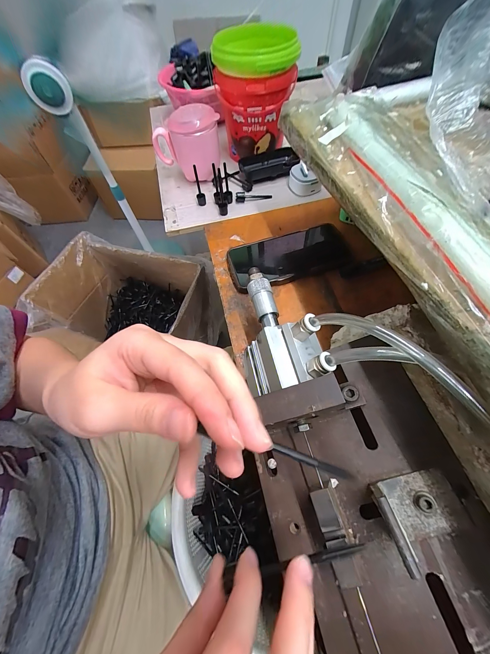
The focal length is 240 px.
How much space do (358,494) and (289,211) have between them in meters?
0.382

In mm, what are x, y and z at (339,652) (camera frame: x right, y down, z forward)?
(61, 210, 154)

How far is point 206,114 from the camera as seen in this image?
14.63 inches

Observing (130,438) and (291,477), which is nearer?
(291,477)

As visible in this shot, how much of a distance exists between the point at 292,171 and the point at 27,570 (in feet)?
1.808

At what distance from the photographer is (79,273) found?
817 millimetres

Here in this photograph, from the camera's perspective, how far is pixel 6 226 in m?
1.153

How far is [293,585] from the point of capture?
12.6cm

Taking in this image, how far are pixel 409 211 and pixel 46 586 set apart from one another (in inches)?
16.58

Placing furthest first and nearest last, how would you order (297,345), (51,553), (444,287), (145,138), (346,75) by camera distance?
(145,138), (346,75), (51,553), (297,345), (444,287)

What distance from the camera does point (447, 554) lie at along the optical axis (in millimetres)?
154

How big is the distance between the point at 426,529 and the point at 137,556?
0.370 meters

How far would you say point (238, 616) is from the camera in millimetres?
115

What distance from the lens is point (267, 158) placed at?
0.447 m

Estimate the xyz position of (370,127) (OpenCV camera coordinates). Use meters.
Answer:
(0.107, -0.171, 0.204)

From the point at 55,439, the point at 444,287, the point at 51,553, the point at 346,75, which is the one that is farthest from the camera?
the point at 346,75

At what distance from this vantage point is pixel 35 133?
1.189m

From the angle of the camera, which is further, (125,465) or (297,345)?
(125,465)

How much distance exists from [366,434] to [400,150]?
0.233m

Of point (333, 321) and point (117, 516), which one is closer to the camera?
point (333, 321)

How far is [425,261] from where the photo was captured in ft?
0.479

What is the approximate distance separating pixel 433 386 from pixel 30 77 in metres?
1.061

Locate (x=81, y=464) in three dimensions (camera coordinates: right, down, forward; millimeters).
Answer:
(-206, 173, 301)
